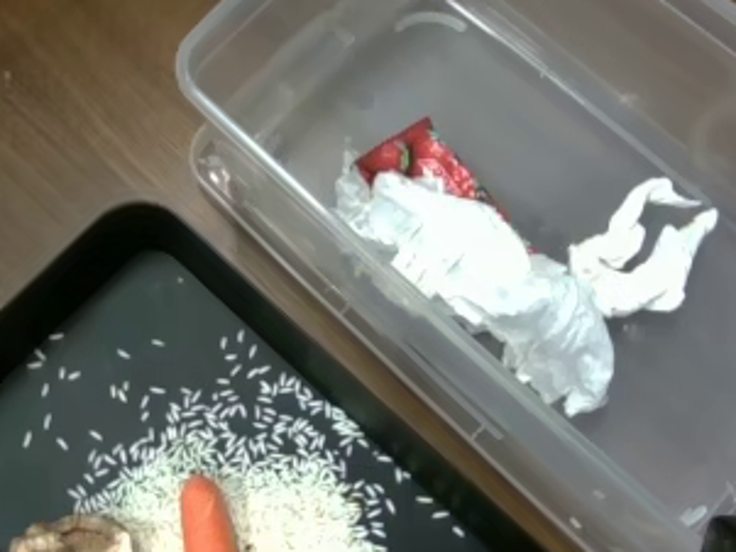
From the lens, pixel column 84, row 343 is about 0.375 m away.
From the lens, pixel column 272, row 72 is about 0.394 m away.
From the lens, pixel column 541, row 269 is about 0.340 m away.
From the lens, pixel column 717, row 304 is about 0.408 m away.
From the lens, pixel column 729, row 492 is about 0.377 m away.
From the lens, pixel column 377, row 414 is about 0.369 m away.
Pixel column 487, row 372 sits 0.288 m from the camera.
The distance from pixel column 84, row 343 to pixel column 272, row 72 is 0.162 m.
